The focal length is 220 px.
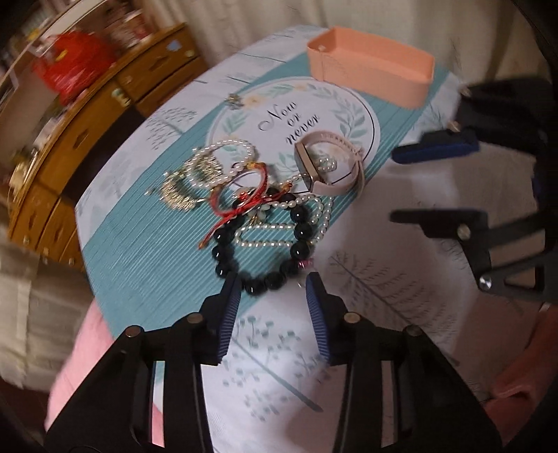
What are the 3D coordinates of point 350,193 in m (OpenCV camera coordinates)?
(0.069, -0.023, 0.182)

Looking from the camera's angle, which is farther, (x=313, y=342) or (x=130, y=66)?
(x=130, y=66)

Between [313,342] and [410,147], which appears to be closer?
[410,147]

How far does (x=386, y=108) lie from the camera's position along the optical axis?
0.696 feet

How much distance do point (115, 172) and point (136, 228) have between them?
0.144m

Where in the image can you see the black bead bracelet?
(260, 244)

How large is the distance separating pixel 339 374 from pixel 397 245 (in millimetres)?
115

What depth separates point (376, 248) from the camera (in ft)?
0.522

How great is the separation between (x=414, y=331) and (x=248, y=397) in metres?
0.147

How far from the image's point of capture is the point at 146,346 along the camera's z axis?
0.206 ft

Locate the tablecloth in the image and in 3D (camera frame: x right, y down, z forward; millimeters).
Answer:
(146, 251), at (-139, 35, 204)

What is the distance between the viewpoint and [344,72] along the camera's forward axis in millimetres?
216

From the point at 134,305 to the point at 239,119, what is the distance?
0.835 ft

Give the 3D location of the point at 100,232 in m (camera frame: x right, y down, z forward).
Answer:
(-0.252, 0.020, 0.237)

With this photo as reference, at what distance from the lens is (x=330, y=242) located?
6.69 inches

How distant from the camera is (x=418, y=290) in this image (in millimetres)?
138

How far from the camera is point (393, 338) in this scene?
0.217 feet

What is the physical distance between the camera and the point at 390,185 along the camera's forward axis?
6.93 inches

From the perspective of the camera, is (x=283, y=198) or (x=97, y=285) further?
(x=97, y=285)
